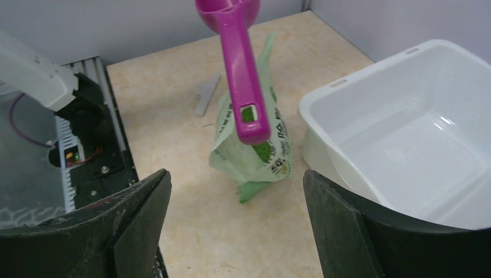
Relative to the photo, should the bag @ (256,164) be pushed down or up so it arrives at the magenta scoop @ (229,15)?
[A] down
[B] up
[B]

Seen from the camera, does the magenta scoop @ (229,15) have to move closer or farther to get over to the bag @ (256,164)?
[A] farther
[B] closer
[A]

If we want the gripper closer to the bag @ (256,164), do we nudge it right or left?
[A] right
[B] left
[A]

